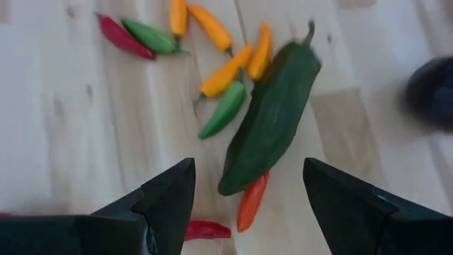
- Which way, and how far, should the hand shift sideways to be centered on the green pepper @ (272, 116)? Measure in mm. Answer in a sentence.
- The lateral shift required before the jaws line up with the green pepper @ (272, 116) is 21 millimeters right.
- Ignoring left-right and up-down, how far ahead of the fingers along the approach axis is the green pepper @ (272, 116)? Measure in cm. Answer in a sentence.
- The green pepper @ (272, 116) lies ahead of the gripper tips, along the gripper axis, by 5.9 centimeters.
